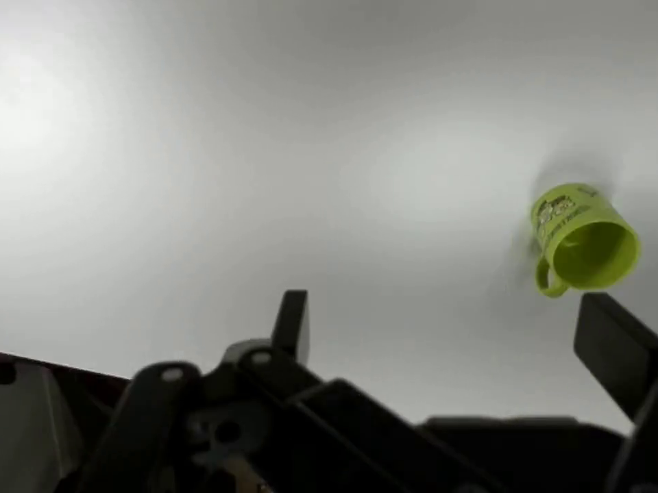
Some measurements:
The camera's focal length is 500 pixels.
[INFO] point (617, 253) to point (128, 174) dist (metres): 0.57
[INFO] point-to-point distance point (199, 299)–point (116, 446) (metres): 0.64
[INFO] point (513, 437) distance from viewpoint (metres): 0.09
[INFO] closer to camera (point (622, 365) vs point (199, 299)): point (622, 365)
[INFO] depth of point (128, 174) (metres): 0.62
[INFO] point (318, 266) range from camera (metres): 0.66
